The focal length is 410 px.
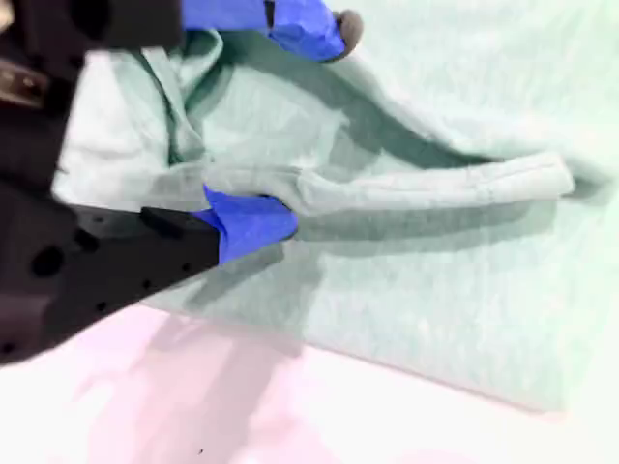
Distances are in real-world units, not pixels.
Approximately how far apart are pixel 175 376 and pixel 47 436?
0.236 ft

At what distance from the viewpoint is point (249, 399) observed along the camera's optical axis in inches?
6.00

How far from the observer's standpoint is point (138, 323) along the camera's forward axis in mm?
184

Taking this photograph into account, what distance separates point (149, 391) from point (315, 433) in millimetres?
76

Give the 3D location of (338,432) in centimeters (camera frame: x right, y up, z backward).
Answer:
(0.2, -7.4, -13.6)

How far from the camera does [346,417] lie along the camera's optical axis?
13.6 cm

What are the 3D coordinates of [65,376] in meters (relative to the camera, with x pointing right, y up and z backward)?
(-0.119, -0.076, -0.192)

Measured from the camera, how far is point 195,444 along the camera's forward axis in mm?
157

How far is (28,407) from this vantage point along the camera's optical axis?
0.642 feet

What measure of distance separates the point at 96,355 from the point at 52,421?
0.036 meters

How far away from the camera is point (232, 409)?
155 millimetres

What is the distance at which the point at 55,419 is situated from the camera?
0.615 feet

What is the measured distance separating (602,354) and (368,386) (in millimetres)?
67

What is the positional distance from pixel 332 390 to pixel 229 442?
1.78 inches

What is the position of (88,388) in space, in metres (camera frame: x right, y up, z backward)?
(-0.105, -0.079, -0.185)

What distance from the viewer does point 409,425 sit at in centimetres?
12.8

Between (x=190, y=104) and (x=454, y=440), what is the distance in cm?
17.0

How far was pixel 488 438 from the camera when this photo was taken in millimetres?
120
